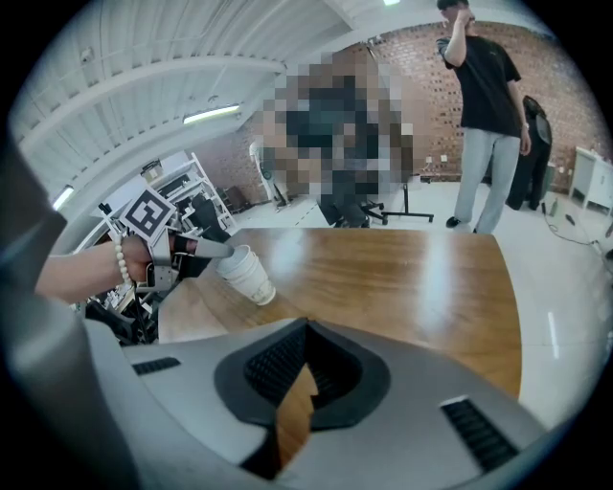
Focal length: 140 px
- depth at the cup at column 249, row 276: 24.6 cm
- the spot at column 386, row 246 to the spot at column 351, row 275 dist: 10.4 cm
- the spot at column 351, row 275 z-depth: 26.9 cm
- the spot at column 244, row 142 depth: 339.7 cm
